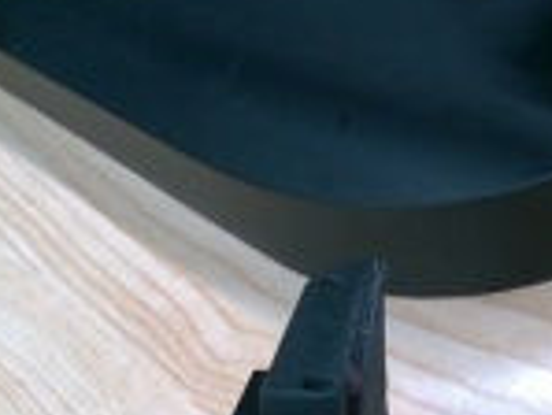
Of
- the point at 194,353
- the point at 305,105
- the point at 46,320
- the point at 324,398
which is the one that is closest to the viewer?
the point at 324,398

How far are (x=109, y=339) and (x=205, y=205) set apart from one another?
38 mm

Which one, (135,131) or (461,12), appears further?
(461,12)

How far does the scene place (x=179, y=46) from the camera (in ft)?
0.899

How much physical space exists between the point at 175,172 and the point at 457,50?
0.085 meters

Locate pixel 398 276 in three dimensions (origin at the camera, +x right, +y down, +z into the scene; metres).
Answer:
(0.026, 0.014, 0.168)

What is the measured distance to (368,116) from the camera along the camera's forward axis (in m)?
0.218

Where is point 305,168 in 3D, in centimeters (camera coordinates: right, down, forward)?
(0.8, -1.0, 21.3)

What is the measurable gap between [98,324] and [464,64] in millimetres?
116

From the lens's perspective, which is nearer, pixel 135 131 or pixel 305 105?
pixel 135 131

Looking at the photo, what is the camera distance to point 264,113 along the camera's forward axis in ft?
0.769

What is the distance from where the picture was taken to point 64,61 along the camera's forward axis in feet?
0.953

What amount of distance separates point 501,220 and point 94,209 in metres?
0.124

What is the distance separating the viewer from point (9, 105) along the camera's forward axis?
0.942ft

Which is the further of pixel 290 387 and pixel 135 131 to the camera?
pixel 135 131

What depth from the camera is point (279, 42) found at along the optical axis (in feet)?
0.841

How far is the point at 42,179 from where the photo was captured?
25.0 cm

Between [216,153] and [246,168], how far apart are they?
0.012 meters

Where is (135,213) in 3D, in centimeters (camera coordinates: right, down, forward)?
(-3.6, 0.2, 22.6)

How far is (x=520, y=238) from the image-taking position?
152 millimetres

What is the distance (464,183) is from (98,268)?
9.5cm

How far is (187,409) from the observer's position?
6.84 inches

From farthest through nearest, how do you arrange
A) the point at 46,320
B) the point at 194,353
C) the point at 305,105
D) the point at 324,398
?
the point at 305,105 → the point at 46,320 → the point at 194,353 → the point at 324,398
